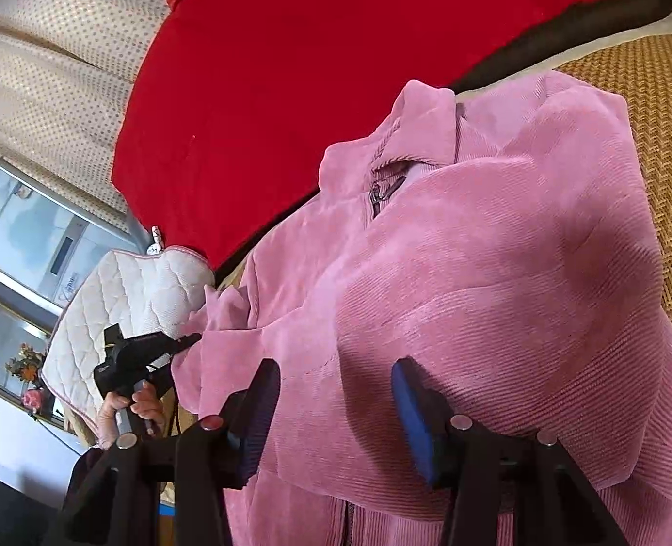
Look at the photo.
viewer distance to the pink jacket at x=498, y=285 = 0.110 metres
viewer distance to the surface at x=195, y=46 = 0.380 metres
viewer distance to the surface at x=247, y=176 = 0.456 metres
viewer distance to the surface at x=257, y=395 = 0.095 metres
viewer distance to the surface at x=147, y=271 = 0.689 metres
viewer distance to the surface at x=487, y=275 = 0.114 metres
